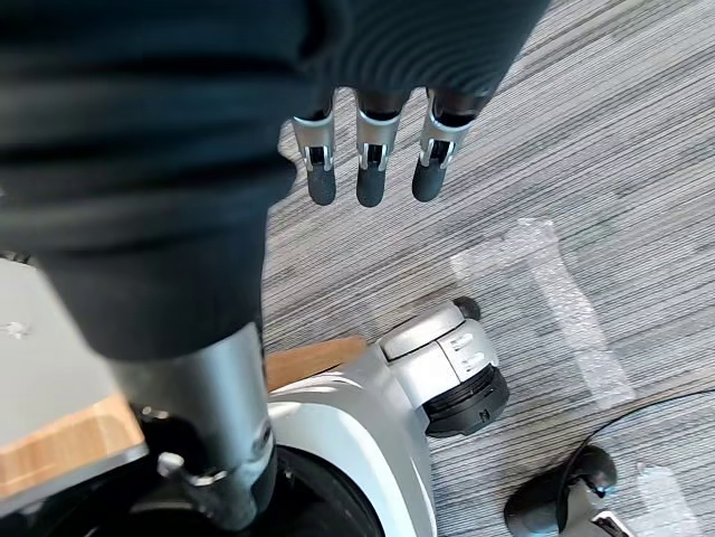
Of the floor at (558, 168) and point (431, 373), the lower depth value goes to point (431, 373).
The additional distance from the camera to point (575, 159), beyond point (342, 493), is 428 mm.
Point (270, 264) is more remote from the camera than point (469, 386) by 406 mm.
